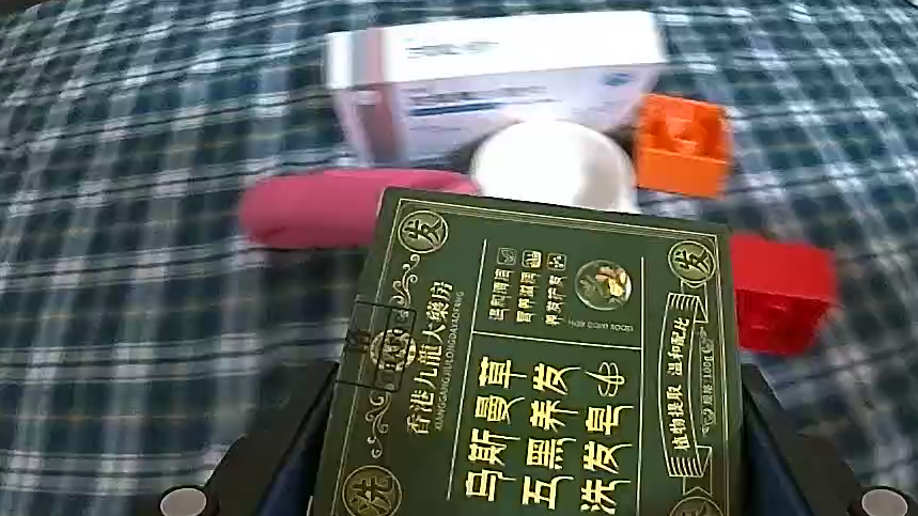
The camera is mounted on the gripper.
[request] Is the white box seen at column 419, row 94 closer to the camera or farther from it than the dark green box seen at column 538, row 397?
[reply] farther
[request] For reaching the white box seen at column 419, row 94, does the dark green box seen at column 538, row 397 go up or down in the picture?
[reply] up
